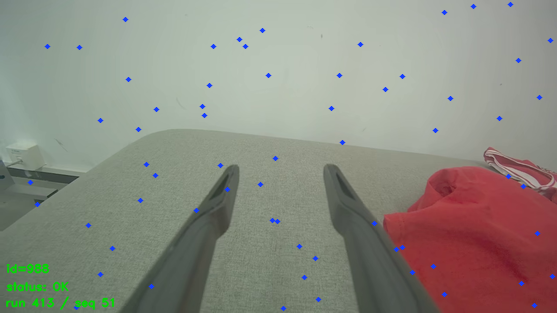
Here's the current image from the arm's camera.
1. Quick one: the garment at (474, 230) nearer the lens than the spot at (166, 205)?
yes
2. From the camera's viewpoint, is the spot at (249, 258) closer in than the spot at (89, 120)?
yes
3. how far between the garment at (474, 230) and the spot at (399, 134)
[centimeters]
53.7cm
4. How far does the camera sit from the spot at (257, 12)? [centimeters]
54.7cm
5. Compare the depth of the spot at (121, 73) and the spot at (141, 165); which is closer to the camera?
the spot at (141, 165)
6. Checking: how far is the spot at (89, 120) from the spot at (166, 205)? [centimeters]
66.4cm
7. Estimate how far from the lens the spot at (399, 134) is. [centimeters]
68.2cm
